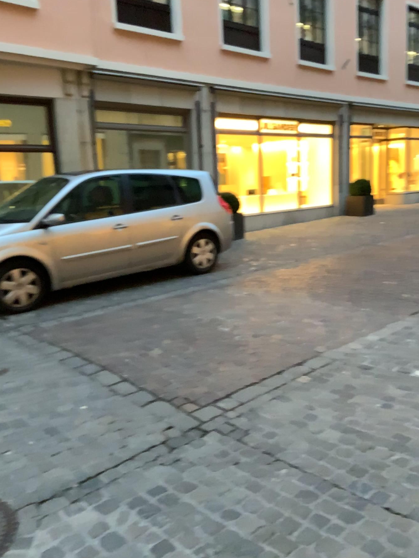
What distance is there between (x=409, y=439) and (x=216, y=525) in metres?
1.14

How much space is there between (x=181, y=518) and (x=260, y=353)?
6.63ft

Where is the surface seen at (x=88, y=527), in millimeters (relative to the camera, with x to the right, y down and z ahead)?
(-499, 1028, 2067)

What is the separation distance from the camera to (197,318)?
4908 mm

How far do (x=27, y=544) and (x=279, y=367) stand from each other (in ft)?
7.03

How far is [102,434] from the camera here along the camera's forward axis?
111 inches

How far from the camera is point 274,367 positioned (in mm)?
3706

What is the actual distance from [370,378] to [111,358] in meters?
1.97

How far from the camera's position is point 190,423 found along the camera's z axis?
9.61ft

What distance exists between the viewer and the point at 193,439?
2.74m

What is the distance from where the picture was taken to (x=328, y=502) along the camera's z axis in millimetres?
2109

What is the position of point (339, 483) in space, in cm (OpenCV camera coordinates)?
(58, 91, 223)

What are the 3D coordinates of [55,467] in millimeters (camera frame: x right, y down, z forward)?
(-776, 953, 2526)

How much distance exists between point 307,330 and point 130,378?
67.7 inches

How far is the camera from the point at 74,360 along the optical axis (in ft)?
13.1

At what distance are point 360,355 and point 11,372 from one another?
2.66 metres

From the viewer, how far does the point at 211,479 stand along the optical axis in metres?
2.34

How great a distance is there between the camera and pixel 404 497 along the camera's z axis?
6.90ft
